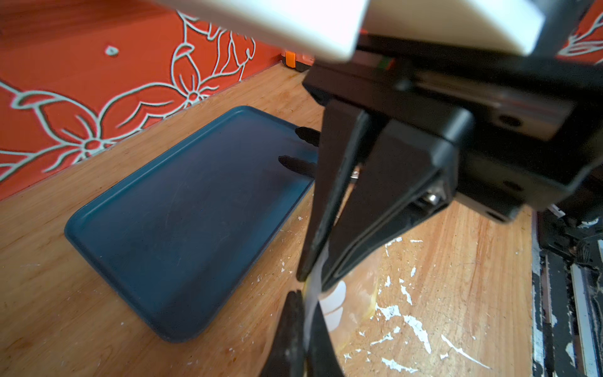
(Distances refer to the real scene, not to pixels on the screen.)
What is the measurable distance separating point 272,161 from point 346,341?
28.8cm

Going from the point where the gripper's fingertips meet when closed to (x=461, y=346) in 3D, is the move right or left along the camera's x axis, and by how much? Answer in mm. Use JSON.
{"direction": "right", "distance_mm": 176}

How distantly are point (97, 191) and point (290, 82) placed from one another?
49.9 cm

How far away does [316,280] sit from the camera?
94 millimetres

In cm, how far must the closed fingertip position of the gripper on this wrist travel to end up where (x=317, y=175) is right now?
5.4

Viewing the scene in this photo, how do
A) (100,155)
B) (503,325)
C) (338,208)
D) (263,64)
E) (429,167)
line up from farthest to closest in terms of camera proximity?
(263,64) → (100,155) → (503,325) → (338,208) → (429,167)

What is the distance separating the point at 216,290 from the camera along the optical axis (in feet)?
0.857

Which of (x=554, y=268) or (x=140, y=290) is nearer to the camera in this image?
(x=140, y=290)

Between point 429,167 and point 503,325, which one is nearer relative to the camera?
point 429,167

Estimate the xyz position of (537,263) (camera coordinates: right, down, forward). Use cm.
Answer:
(33.5, 11.0, 30.4)

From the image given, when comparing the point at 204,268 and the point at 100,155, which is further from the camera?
the point at 100,155

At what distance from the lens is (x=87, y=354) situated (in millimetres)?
222

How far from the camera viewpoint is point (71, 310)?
246 mm

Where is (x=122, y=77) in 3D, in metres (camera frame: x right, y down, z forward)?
(-0.365, -0.195, 0.419)

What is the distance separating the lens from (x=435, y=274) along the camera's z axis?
0.288m

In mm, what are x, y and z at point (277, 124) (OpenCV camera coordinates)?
(-63, -124, 484)

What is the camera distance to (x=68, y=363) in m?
0.218

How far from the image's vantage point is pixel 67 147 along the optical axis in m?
0.393

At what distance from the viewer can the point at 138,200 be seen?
34.0 cm

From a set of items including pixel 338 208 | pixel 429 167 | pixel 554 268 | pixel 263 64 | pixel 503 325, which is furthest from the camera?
pixel 263 64

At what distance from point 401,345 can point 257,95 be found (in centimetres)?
56.6

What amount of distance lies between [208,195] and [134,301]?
15.7 cm

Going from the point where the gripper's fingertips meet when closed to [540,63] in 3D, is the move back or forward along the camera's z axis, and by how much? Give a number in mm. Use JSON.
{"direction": "back", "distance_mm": 34}

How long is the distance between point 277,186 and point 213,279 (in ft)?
0.533

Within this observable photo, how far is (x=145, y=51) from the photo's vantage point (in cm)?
43.3

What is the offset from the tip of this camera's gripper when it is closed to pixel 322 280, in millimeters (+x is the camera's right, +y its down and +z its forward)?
(8, -8, 3)
